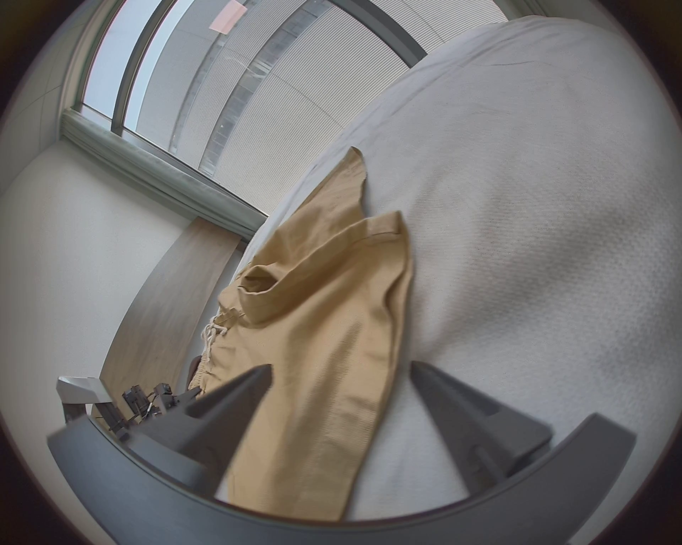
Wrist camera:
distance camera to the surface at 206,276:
39 inches
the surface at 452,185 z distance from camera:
4 inches
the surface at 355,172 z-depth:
10 inches
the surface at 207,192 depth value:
40 inches
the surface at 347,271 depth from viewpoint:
5 inches
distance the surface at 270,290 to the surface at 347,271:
3 inches
